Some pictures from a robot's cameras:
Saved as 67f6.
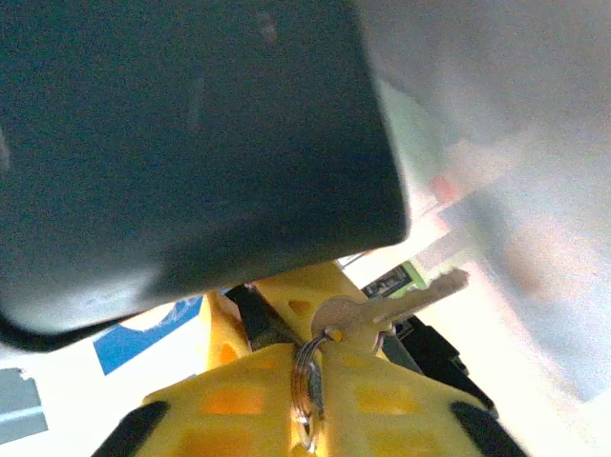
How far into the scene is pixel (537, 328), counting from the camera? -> Roughly 16.5 cm.
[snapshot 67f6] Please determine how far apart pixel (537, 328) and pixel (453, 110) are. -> Roughly 11.4 cm.
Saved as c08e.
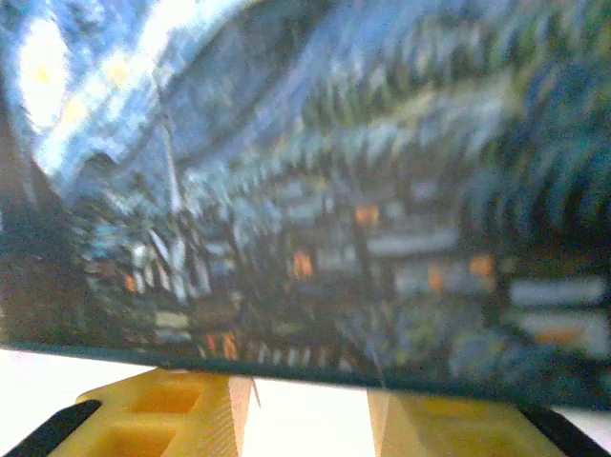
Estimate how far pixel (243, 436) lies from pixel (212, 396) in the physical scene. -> Roughly 2.9 cm.
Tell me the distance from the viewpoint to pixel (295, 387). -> Roughly 14.0 cm.
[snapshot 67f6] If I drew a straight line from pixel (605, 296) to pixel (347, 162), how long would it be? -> Roughly 8.0 cm.
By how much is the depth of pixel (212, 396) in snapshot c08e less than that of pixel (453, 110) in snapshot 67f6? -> 4.3 cm.
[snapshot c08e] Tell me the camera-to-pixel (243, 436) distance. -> Roughly 8.8 cm.
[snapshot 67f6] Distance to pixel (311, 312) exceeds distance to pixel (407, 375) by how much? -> Roughly 2.9 cm.
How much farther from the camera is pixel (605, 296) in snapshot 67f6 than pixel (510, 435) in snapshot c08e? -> 3.7 cm.
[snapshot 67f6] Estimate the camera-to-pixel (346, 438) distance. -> Roughly 5.6 cm.
